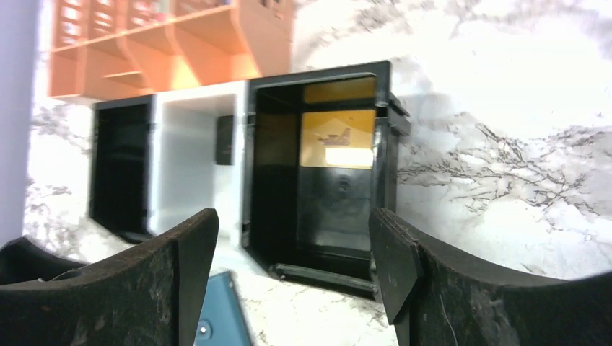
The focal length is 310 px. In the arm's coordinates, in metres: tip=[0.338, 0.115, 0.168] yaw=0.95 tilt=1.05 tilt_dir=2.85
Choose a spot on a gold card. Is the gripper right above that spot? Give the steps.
Gold card: at (336, 131)
Where the gripper would land: (383, 208)
Error right in the picture ≈ -0.041 m
Error up in the picture ≈ 0.073 m
Picture right, in the arm's axes = (cos(yaw), sin(yaw)) = (cos(0.95), sin(0.95)) = (0.582, 0.813)
Picture up, in the arm's axes = (-sin(yaw), cos(yaw)) = (-0.813, 0.582)
Move = error right * picture right + error up * picture up = -0.041 * (0.582, 0.813) + 0.073 * (-0.813, 0.582) = (-0.083, 0.009) m
Target = tip + move = (0.338, 0.115) + (-0.083, 0.009) = (0.255, 0.124) m
Length of the move = sqrt((-0.083)^2 + 0.009^2) = 0.083 m
Lined up (within 0.02 m)? 0.083 >= 0.02, so no
